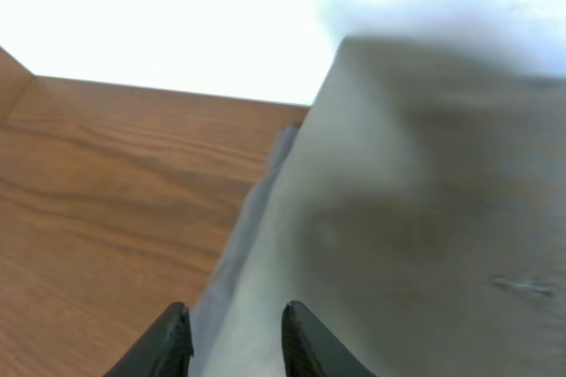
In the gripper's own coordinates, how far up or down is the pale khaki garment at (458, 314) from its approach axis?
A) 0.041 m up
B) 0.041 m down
B) 0.041 m down
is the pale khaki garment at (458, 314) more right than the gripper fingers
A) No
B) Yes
B) Yes
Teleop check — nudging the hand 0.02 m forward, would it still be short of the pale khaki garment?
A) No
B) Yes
B) Yes
